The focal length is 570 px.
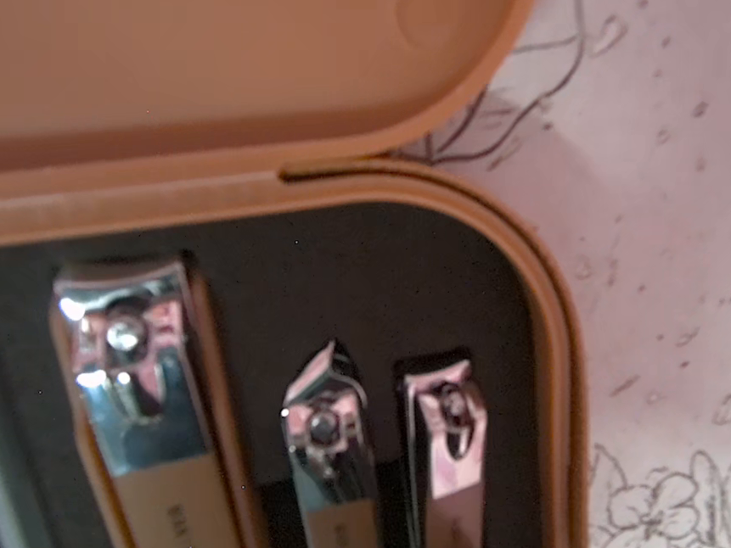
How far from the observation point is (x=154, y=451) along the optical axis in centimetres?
8.4

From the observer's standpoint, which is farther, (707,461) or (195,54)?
(707,461)

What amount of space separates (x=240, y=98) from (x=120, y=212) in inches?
0.83

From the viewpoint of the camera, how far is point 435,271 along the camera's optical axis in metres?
0.085

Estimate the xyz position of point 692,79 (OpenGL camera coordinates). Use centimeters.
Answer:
(5.4, 3.0, -8.8)

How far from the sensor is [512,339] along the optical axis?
8.8 centimetres

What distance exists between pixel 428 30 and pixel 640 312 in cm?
5.9

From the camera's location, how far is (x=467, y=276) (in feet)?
0.279

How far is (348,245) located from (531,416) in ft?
0.129

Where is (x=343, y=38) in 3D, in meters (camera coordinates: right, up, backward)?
(-0.002, 0.030, -0.081)

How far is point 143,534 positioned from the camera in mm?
87

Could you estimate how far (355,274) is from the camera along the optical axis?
0.084 metres

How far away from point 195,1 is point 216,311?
0.039 metres

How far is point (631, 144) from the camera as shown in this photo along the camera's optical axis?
0.090 meters

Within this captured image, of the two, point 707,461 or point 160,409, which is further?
point 707,461

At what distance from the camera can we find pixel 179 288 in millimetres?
82

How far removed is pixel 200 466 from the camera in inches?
3.34

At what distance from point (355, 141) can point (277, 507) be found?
0.177 feet

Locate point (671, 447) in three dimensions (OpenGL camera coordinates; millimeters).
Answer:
(60, -32, -105)

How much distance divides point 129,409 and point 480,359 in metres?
0.050
